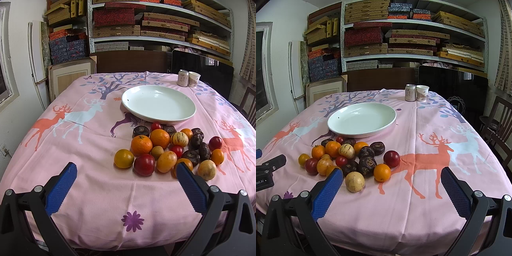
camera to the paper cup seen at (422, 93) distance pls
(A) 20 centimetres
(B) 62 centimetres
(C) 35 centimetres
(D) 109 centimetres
B

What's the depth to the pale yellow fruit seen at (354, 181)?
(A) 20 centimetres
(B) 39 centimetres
A

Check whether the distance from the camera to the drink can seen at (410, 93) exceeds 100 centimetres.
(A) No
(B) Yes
A

